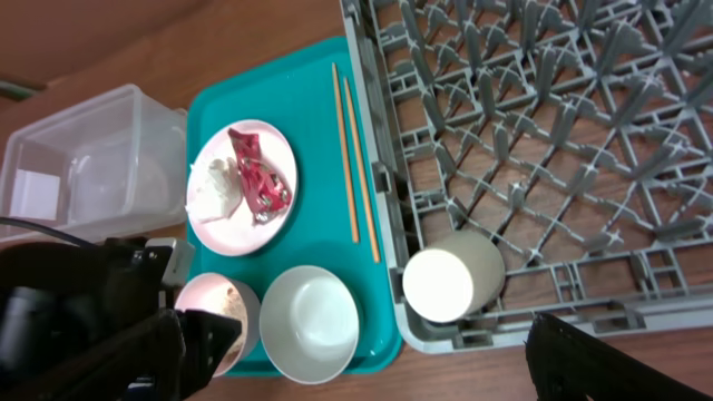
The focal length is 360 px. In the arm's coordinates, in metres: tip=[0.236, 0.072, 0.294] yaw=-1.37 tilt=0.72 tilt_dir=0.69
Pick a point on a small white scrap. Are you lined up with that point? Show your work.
Small white scrap: at (214, 204)
Spot straight below the gripper: (452, 292)
Offset right in the picture ≈ -0.318 m
Offset up in the picture ≈ 0.101 m
Picture right, in the arm's axes = (cos(yaw), sin(yaw)) = (cos(-1.37), sin(-1.37)) = (0.199, -0.980)
Picture up, in the arm's axes = (-sin(yaw), cos(yaw)) = (0.980, 0.199)
Move = offset right · picture right + offset up · picture up = -0.318 · (0.199, -0.980) + 0.101 · (0.980, 0.199) = (0.036, 0.332) m
New position = tip + move = (0.236, 0.072) + (0.036, 0.332) = (0.272, 0.404) m
Distance to move = √(0.036² + 0.332²) = 0.334 m
Lined up (within 0.02 m)? 0.334 ≥ 0.02, so no
